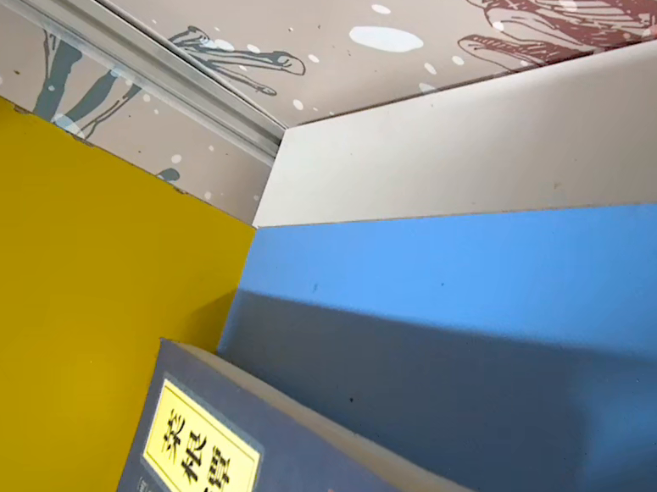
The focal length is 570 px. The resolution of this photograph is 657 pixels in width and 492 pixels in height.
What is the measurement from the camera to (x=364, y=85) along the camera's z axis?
0.542 metres

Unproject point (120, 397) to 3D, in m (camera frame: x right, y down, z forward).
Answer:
(-0.086, 0.061, 0.248)

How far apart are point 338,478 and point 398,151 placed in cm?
37.8

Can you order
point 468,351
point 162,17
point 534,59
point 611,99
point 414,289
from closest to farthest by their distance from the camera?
point 468,351 → point 414,289 → point 611,99 → point 534,59 → point 162,17

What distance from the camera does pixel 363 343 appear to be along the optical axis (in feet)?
0.609

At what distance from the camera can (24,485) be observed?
0.228 metres

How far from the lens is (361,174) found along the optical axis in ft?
1.664

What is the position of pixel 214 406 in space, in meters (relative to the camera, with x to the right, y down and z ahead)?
(-0.037, 0.050, 0.190)

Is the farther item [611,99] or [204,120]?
[204,120]

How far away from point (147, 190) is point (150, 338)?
59mm

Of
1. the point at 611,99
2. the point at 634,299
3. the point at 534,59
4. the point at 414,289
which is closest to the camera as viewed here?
the point at 634,299

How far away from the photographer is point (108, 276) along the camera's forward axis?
0.811 ft

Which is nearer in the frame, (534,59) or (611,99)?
(611,99)

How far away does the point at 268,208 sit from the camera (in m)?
0.633

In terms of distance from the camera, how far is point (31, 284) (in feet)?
0.762

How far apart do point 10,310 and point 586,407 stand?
20.7cm

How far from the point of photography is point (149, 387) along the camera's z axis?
0.252 metres

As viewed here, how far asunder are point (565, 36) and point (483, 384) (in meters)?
0.306

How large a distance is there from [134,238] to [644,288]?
0.202 meters

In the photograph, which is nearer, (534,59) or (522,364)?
(522,364)

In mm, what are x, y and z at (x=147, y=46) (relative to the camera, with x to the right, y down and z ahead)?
(-177, -185, 632)

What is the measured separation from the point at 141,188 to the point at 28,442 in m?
0.103

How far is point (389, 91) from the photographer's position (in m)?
0.530
